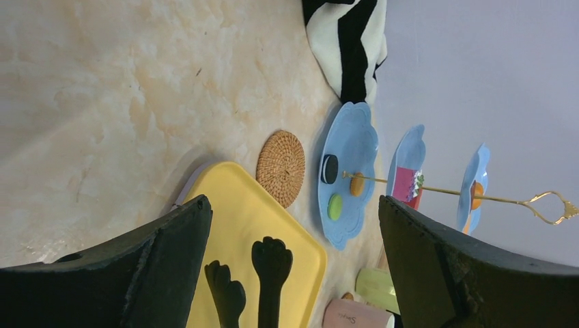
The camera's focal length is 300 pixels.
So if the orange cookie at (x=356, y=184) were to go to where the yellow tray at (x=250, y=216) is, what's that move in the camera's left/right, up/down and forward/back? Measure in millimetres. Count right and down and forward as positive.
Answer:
[-168, +16, -259]
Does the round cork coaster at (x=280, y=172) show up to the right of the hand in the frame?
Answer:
no
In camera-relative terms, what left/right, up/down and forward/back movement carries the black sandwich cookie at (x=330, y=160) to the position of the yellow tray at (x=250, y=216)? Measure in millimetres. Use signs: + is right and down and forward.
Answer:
[-103, +62, -141]
